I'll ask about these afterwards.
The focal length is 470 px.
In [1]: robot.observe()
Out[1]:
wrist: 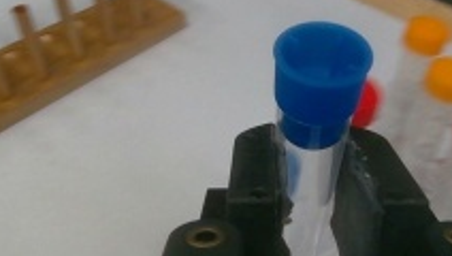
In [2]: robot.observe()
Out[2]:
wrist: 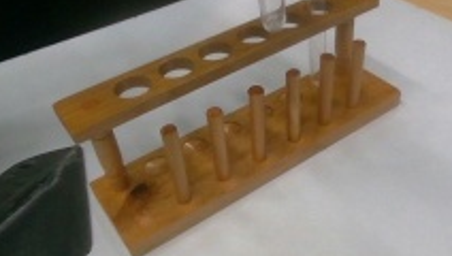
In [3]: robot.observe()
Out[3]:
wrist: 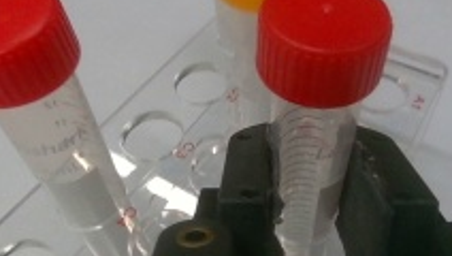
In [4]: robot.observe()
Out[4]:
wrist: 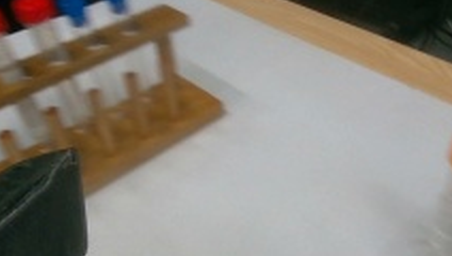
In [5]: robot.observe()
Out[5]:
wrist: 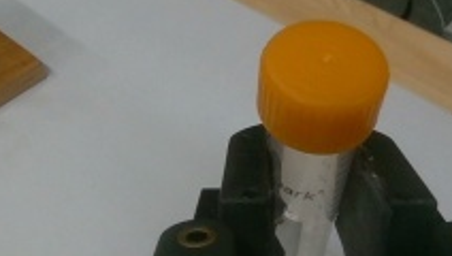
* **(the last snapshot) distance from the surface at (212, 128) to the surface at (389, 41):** 7 in.
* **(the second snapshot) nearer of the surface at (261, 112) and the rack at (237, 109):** The surface at (261, 112).
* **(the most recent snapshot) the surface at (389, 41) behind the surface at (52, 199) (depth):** 4 in.
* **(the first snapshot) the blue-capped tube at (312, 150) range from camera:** 3 in.
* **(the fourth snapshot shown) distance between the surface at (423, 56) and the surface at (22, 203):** 20 in.
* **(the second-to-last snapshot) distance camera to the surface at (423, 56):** 20 in.
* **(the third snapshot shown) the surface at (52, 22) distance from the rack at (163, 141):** 6 in.
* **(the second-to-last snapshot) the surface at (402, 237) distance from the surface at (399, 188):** 2 in.
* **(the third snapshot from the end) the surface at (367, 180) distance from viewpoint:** 3 in.
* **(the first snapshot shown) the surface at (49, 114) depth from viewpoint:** 14 in.
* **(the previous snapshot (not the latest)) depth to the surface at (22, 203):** 3 in.
